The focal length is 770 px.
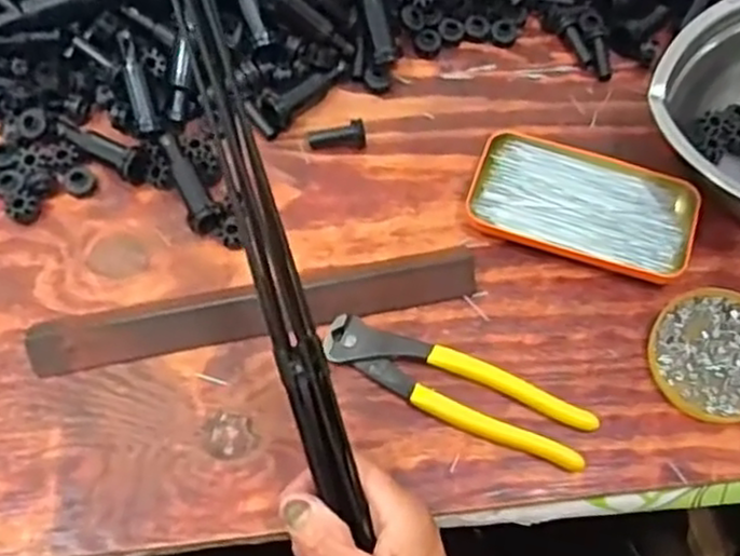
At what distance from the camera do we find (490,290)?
48.2cm

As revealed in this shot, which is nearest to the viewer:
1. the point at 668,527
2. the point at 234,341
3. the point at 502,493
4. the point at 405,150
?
the point at 502,493

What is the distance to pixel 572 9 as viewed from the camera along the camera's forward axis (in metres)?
0.58

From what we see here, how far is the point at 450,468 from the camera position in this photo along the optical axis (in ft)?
1.43

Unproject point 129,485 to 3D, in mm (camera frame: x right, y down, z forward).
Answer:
(-136, 118, 443)

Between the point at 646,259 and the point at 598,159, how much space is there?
81 mm

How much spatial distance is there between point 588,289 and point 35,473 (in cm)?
34.7

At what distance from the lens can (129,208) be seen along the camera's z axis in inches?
20.19

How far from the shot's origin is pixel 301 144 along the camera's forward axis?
533 millimetres

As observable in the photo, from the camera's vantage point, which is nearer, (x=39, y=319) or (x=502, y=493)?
(x=502, y=493)

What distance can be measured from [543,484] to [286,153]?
10.74 inches

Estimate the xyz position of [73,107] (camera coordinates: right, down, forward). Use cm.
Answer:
(-19.4, -11.2, 53.4)

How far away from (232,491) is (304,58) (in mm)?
293

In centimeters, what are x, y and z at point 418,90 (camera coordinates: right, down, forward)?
(3.5, -13.4, 55.7)

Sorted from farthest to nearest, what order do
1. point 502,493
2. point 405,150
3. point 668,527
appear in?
point 668,527, point 405,150, point 502,493

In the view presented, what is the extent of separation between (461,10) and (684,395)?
31.6 centimetres

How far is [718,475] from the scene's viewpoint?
0.43m

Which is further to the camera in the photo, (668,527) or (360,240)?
(668,527)

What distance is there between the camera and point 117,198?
0.52m

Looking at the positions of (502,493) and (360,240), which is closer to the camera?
(502,493)

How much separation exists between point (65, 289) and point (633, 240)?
360 millimetres

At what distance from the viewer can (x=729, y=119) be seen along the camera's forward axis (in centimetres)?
52.9

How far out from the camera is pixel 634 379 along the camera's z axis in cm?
45.4
